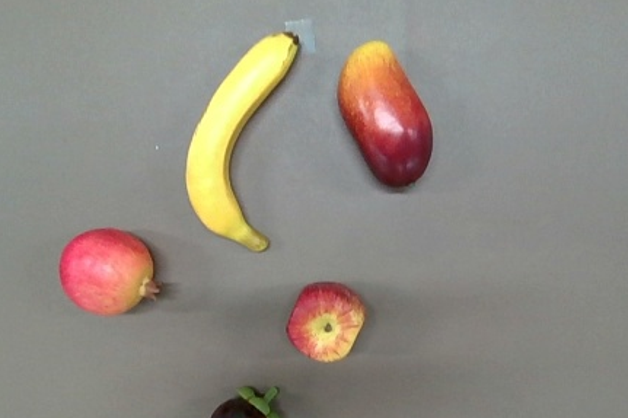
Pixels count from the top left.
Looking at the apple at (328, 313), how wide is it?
For the apple at (328, 313), the width is 6.0 centimetres.
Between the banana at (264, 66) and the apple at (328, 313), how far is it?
The distance from the apple at (328, 313) to the banana at (264, 66) is 21.4 centimetres.
